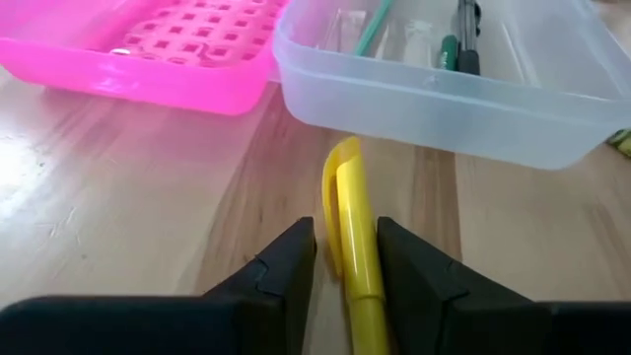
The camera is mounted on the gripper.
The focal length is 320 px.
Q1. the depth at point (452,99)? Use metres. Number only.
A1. 0.113

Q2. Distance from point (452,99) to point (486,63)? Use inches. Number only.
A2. 3.6

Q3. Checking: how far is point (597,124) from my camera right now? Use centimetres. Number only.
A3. 10.8

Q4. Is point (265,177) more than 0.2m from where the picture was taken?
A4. no

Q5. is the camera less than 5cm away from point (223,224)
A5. no

